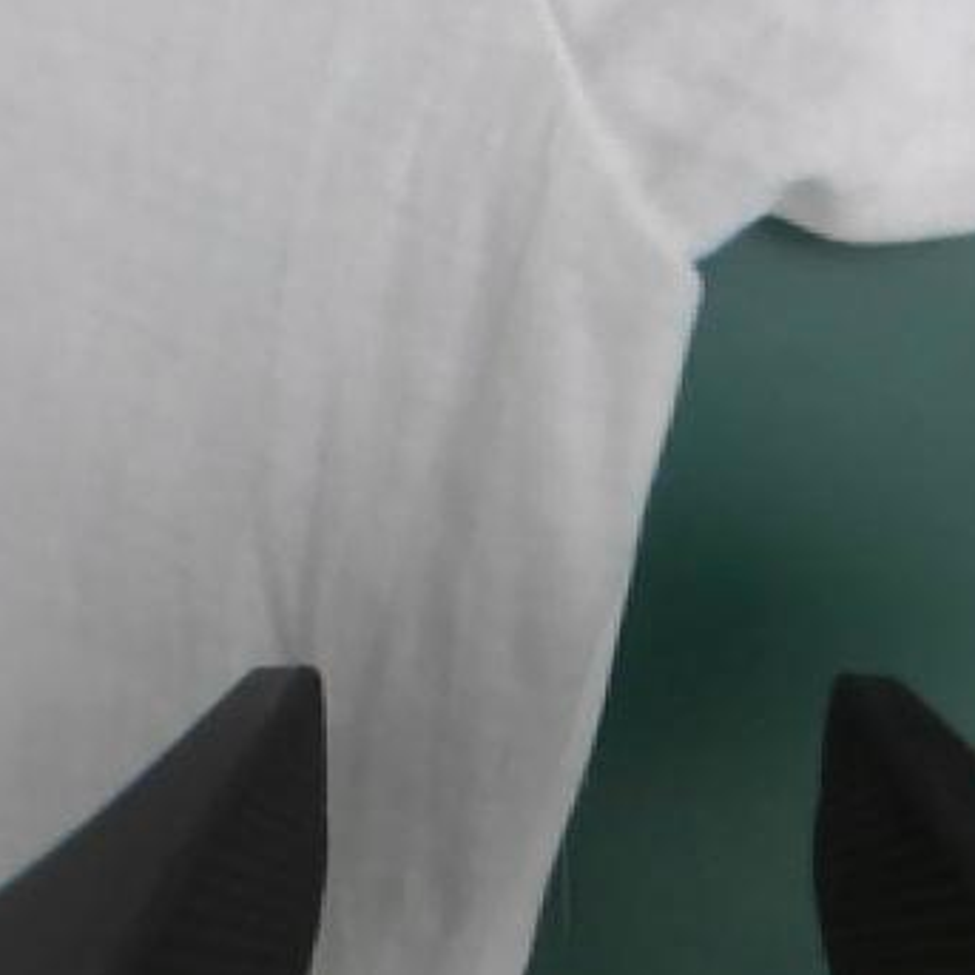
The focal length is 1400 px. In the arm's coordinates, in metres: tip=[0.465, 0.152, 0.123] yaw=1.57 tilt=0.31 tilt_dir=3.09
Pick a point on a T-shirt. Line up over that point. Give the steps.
T-shirt: at (191, 191)
Where the gripper would land: (562, 680)
Error right in the image ≈ -0.041 m
Error up in the image ≈ 0.053 m
Image right, in the arm's axes = (cos(yaw), sin(yaw)) = (cos(1.57), sin(1.57)) = (0.001, 1.000)
Image up, in the arm's axes = (-sin(yaw), cos(yaw)) = (-1.000, 0.001)
Move = error right × image right + error up × image up = -0.041 × (0.001, 1.000) + 0.053 × (-1.000, 0.001) = (-0.053, -0.041) m
New position = tip + move = (0.465, 0.152) + (-0.053, -0.041) = (0.412, 0.111) m
Distance to move = √((-0.053)² + (-0.041)²) = 0.067 m
Lined up to begin with (within 0.02 m)? 0.067 ≥ 0.02, so no
